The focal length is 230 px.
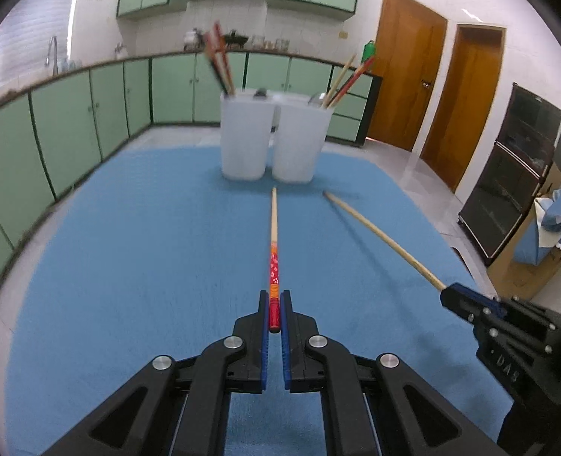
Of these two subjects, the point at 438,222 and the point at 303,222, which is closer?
the point at 303,222

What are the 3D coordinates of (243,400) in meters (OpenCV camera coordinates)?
(-0.024, 0.118, 0.124)

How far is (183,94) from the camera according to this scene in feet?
5.686

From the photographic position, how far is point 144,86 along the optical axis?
5.017 ft

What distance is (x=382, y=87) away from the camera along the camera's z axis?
206.4cm

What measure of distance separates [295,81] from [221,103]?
5.942 feet

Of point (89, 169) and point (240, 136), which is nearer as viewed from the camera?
point (240, 136)

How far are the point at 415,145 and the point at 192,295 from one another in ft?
10.410

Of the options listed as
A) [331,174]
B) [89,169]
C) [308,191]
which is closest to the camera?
[308,191]

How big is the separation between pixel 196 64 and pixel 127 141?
912mm

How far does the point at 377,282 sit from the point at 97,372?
0.274m

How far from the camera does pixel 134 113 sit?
1529 mm

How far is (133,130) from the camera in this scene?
158.0 centimetres

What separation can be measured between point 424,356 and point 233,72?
2.139 metres

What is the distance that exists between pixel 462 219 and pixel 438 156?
53.19 inches

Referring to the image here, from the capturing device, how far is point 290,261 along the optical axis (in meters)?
0.226

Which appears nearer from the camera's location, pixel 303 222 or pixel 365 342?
pixel 365 342

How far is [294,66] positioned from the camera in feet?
5.215

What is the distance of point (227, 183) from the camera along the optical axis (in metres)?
0.315

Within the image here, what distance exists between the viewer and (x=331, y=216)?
0.295m

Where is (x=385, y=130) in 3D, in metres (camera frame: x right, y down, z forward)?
(1.285, -1.198, 2.419)

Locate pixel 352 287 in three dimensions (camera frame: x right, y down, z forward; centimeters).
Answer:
(7.1, 5.8, 21.3)

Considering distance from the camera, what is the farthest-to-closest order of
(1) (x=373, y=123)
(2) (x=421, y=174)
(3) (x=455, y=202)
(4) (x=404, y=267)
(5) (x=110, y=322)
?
(1) (x=373, y=123)
(2) (x=421, y=174)
(3) (x=455, y=202)
(4) (x=404, y=267)
(5) (x=110, y=322)
